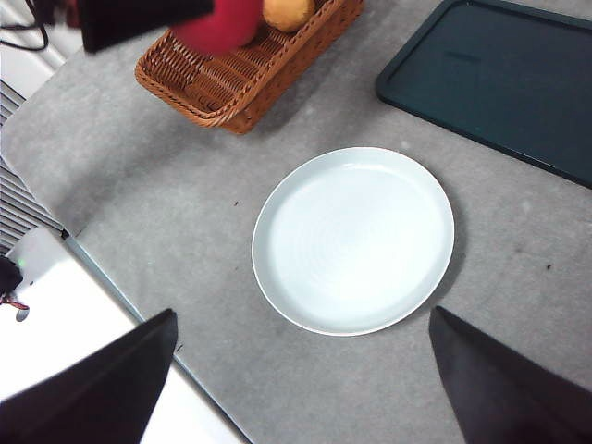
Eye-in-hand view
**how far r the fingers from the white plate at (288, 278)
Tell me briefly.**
It measures 27.0 cm.

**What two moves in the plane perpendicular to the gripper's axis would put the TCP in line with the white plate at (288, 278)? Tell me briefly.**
Move 1.5 cm left and 12.1 cm down.

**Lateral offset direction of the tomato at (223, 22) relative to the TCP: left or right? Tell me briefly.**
Easy: left.

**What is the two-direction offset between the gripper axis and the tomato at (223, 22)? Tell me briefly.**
Move 5.2 cm left and 9.4 cm up.

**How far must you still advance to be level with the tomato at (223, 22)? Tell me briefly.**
The tomato at (223, 22) is 19.4 cm ahead.

